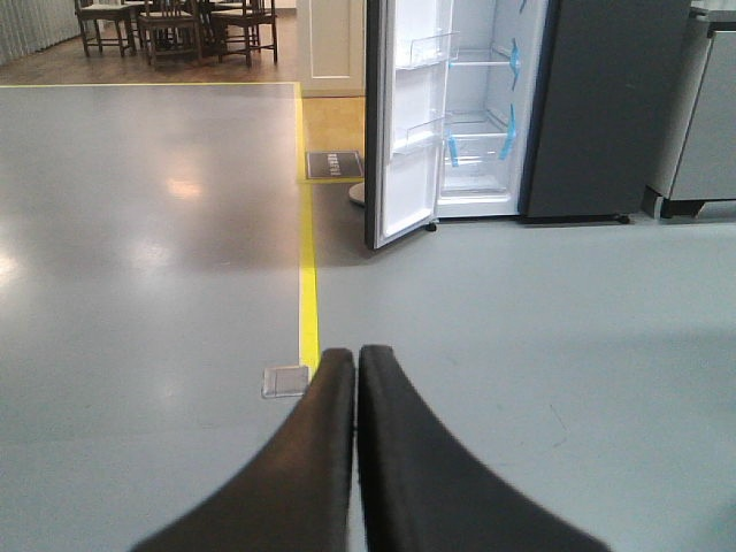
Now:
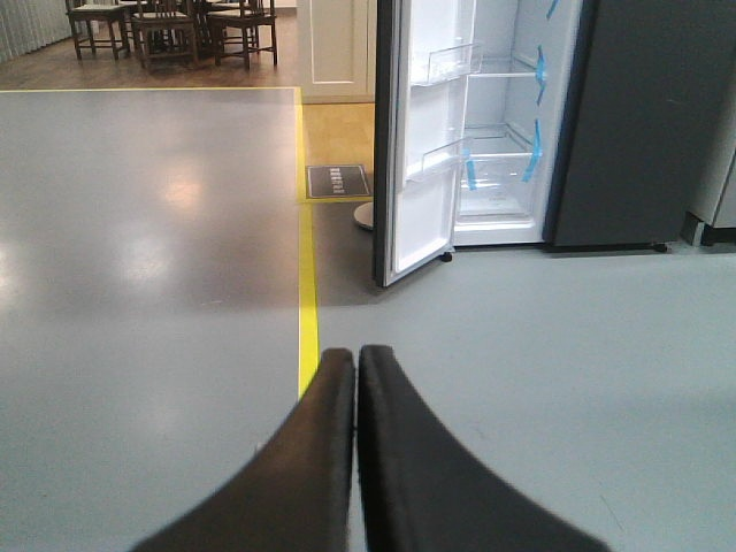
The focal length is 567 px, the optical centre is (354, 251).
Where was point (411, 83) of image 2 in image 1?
[396, 67]
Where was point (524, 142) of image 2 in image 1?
[502, 124]
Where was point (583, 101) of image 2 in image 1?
[550, 86]
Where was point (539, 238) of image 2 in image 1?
[515, 211]
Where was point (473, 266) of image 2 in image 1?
[455, 234]
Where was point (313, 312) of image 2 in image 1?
[312, 271]
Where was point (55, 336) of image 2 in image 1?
[85, 290]
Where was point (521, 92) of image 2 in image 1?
[499, 81]
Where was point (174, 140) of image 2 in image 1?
[181, 130]
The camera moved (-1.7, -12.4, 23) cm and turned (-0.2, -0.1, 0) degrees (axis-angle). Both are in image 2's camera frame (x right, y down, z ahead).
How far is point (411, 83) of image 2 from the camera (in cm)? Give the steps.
In image 1: (396, 67)
Lens distortion: small
Without the rotation = (396, 67) rotated by (0.2, 0.1, 0) degrees = (397, 65)
Parallax in y = 65 - 83 = -18 px
Pixels from centre = 65 - 251 = -186 px
Depth = (focal length * move down - pixels from centre * move ahead) / parallax = (567 * (-12.4) - (-186) * 23) / (-18) = (-7030.8 - (-4278)) / (-18) = -2752.8 / (-18) = 152.9 cm
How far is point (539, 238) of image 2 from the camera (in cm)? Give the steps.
In image 1: (515, 211)
Lens distortion: small
Without the rotation = (515, 211) rotated by (0.2, 0.1, 0) degrees = (516, 209)
Parallax in y = 209 - 238 = -29 px
Pixels from centre = 209 - 251 = -42 px
Depth = (focal length * move down - pixels from centre * move ahead) / parallax = (567 * (-12.4) - (-42) * 23) / (-29) = (-7030.8 - (-966)) / (-29) = -6064.8 / (-29) = 209.1 cm
